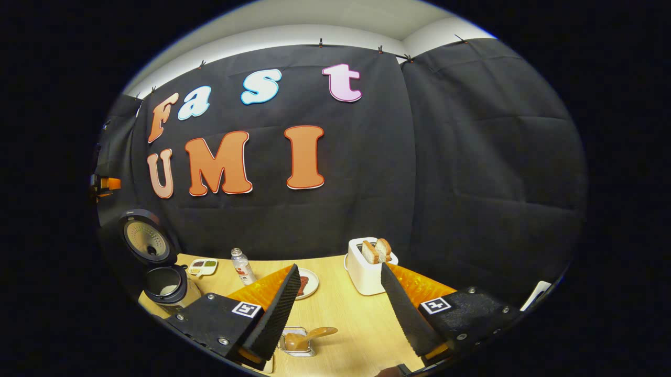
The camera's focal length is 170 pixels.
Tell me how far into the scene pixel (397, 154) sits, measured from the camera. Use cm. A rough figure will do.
78 centimeters.
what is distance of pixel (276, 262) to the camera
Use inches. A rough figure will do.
27 inches.
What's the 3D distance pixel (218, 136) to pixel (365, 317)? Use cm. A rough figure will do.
96 centimeters.
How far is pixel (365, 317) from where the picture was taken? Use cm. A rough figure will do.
35 centimeters.
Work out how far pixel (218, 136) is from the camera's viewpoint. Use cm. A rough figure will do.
58 centimeters.
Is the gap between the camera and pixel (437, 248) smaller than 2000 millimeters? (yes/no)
Yes.
